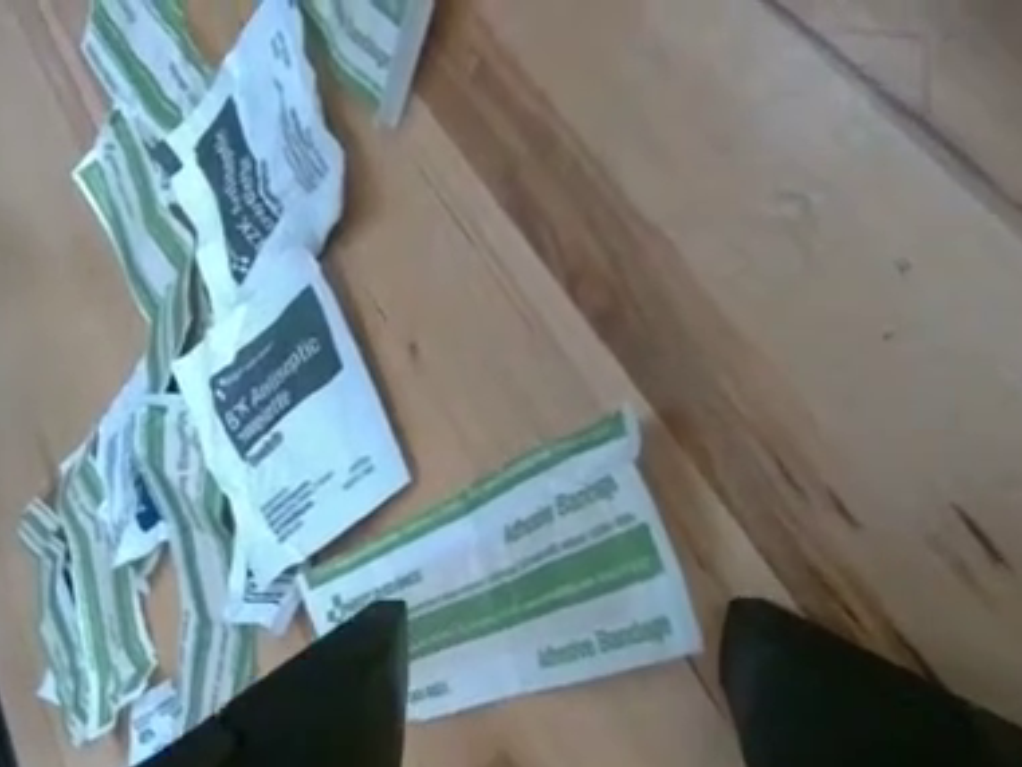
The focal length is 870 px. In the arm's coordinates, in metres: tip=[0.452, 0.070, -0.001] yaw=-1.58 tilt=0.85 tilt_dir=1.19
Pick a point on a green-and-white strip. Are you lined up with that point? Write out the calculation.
Green-and-white strip: pixel (511, 569)
Where the gripper would land if lowered straight down: (640, 616)
Error right in the picture ~ -0.024 m
Error up in the picture ~ 0.003 m
Picture right, in the arm's axes = (cos(yaw), sin(yaw)) = (cos(-1.58), sin(-1.58)) = (-0.009, -1.000)
Picture up, in the arm's axes = (-sin(yaw), cos(yaw)) = (1.000, -0.009)
Move = error right * picture right + error up * picture up = -0.024 * (-0.009, -1.000) + 0.003 * (1.000, -0.009) = (0.003, 0.024) m
Goal = tip + move = (0.452, 0.070) + (0.003, 0.024) = (0.455, 0.094) m
Distance to move = sqrt(0.003**2 + 0.024**2) = 0.024 m
Lined up (within 0.02 m)? 0.024 >= 0.02, so no
